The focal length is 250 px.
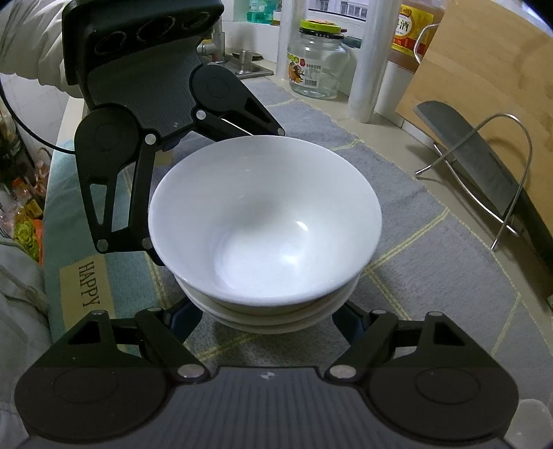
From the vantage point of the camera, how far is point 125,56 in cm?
10.8

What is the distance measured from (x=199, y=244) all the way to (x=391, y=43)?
38.7 cm

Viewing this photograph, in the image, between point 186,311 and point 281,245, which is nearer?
point 186,311

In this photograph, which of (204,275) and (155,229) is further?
(204,275)

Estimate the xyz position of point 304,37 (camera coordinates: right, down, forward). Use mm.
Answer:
(66, -352, 353)

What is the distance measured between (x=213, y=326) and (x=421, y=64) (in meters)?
0.393

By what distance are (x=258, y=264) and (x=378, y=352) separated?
88 millimetres

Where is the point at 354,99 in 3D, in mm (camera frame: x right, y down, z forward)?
(143, -226, 364)

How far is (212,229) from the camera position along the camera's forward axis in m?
0.146

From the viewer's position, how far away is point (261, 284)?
134 millimetres

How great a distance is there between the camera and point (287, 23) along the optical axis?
0.389 metres

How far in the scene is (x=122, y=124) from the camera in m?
0.126

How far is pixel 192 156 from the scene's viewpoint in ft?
0.426

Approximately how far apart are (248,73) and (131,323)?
1.843 feet

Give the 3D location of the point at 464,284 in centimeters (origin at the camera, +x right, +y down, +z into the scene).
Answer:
(19.6, 4.8, 19.9)

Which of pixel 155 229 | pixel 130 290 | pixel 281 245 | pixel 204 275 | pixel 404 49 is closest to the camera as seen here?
pixel 155 229

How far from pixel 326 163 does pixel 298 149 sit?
1.8 centimetres

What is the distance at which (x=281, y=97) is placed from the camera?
40.8cm

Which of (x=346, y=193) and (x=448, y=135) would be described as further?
(x=448, y=135)

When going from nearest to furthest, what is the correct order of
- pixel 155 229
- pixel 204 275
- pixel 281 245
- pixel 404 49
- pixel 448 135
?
pixel 155 229 → pixel 204 275 → pixel 281 245 → pixel 448 135 → pixel 404 49

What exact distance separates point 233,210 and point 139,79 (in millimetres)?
105

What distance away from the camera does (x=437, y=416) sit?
1.32 inches

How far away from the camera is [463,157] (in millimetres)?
237
